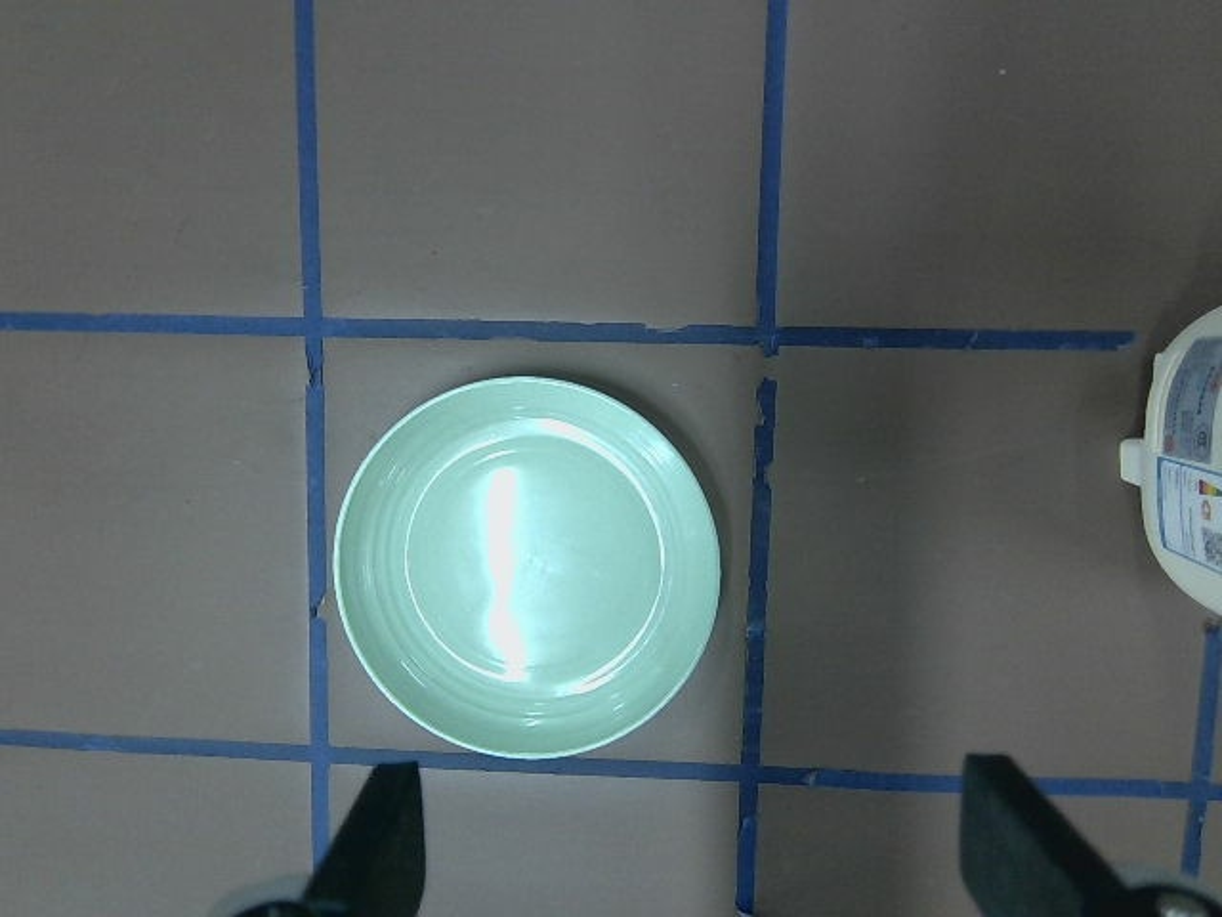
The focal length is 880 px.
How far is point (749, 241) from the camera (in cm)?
46.2
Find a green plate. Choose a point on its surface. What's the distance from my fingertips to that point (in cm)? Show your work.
Where the fingertips would meet: at (684, 778), depth: about 16.0 cm
Green plate: at (529, 568), depth: about 48.7 cm
Forward = object depth - fingertip depth = 48.7 - 16.0 = 32.7 cm
Right of the fingertips: about -6.1 cm
Down from the fingertips: about 0.3 cm
Straight-line distance = sqrt(forward^2 + right^2 + down^2) = sqrt(32.7^2 + (-6.1)^2 + 0.3^2) = 33.3 cm
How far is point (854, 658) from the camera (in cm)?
48.8
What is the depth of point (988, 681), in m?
0.48
